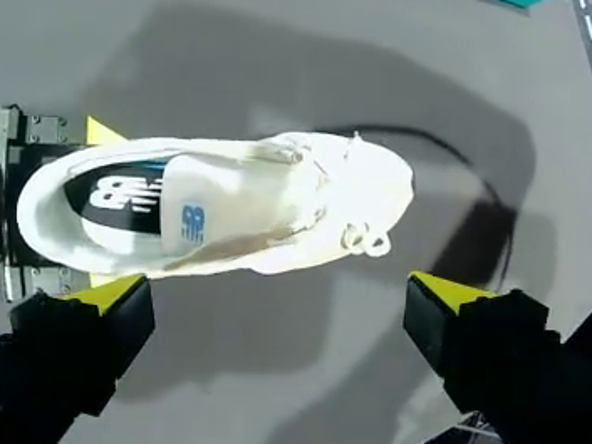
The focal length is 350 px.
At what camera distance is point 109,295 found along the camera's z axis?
91mm

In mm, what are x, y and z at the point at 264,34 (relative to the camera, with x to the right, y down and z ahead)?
(-28, -168, 287)

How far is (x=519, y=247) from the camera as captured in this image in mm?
427

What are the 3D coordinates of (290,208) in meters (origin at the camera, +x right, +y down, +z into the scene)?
(-0.003, -0.008, 0.222)

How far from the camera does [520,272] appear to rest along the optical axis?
17.04 inches

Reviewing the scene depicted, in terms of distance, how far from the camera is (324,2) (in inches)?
11.95

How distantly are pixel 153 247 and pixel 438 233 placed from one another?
0.287 meters

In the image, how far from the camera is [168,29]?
0.258 metres

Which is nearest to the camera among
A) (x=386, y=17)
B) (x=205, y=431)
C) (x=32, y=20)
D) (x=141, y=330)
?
(x=141, y=330)

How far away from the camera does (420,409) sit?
1.273 feet

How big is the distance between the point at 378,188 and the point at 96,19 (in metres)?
0.277

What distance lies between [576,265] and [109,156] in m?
0.712

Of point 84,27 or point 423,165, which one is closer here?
point 84,27

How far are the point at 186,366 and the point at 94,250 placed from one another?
146 mm

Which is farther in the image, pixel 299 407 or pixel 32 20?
pixel 299 407

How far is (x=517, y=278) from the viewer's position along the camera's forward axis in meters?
0.430

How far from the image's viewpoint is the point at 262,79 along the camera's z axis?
291 millimetres

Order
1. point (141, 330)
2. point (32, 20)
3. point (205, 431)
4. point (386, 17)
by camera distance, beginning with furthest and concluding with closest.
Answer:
point (386, 17), point (205, 431), point (32, 20), point (141, 330)

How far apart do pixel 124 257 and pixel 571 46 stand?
2.613 ft

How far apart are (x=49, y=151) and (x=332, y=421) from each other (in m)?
0.367

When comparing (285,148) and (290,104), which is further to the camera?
(290,104)

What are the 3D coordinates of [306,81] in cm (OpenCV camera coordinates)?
(1.0, -12.7, 30.4)

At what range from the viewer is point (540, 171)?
0.439 m
